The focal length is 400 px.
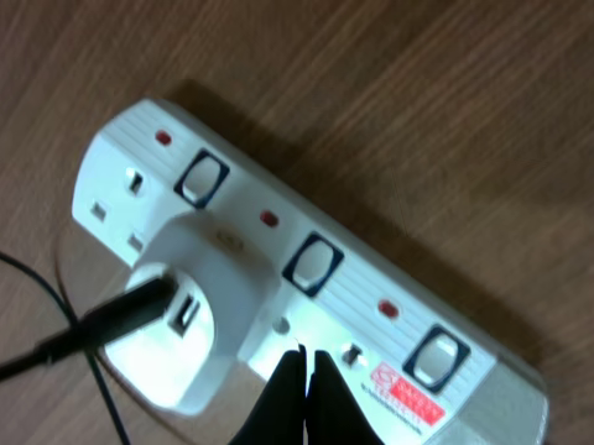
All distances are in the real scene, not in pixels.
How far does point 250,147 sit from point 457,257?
0.095 metres

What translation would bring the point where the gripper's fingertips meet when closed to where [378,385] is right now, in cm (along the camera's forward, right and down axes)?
(5.0, 2.7, 2.4)

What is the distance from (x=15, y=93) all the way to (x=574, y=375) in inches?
11.37

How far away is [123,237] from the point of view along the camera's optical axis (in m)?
0.172

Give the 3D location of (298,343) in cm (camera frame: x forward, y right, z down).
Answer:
(15.1, 0.1, 4.5)

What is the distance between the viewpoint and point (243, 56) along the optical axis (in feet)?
0.541

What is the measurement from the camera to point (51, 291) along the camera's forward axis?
0.770 ft

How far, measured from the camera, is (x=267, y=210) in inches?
5.97

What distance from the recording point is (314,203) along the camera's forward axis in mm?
167

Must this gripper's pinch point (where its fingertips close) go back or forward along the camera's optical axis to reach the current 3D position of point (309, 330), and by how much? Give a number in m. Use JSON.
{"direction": "forward", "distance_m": 0.054}

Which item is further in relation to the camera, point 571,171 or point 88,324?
point 571,171

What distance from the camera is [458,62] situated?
0.137m

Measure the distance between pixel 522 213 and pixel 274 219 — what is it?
8.9 centimetres

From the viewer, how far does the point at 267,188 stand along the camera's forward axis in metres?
0.152

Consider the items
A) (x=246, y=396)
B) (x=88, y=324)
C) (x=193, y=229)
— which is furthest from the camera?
(x=246, y=396)

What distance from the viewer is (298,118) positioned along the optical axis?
6.37 inches

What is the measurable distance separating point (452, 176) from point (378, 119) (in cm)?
3.5

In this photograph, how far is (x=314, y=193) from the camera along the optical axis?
0.166m

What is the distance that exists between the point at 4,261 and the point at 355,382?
22.4cm

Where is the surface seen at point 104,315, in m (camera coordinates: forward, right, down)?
(0.108, -0.051, 0.025)

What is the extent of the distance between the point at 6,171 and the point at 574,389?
0.294 meters

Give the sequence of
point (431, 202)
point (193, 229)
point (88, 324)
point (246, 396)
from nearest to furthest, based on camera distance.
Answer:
point (88, 324) → point (193, 229) → point (431, 202) → point (246, 396)

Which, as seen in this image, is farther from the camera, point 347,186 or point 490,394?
point 347,186

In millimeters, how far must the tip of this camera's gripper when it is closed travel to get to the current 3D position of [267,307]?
59

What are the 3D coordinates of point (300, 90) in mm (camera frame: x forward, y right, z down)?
(159, 1, -52)

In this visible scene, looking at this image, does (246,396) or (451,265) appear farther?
(246,396)

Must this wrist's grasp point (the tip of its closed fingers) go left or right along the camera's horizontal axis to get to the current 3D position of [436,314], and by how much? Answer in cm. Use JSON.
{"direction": "right", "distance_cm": 4.7}
